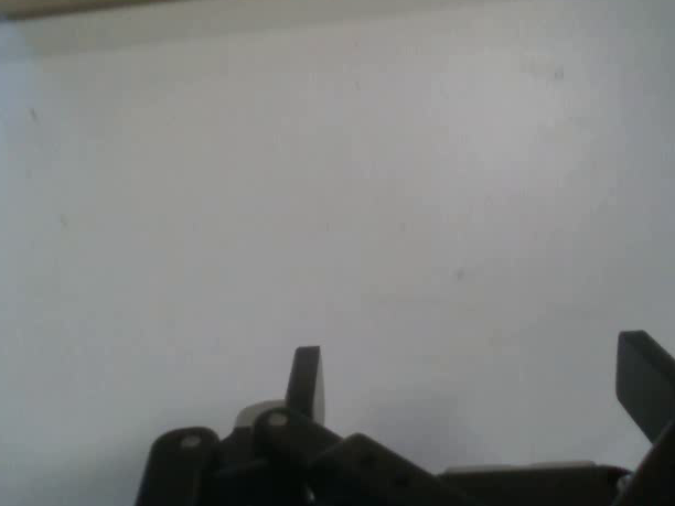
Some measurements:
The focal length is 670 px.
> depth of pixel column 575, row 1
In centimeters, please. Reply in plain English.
Close to 30.7 centimetres.
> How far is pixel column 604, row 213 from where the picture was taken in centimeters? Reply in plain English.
The camera is 30.4 centimetres from pixel column 604, row 213.
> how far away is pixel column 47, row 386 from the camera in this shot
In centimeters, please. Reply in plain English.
The camera is 29.5 centimetres from pixel column 47, row 386.
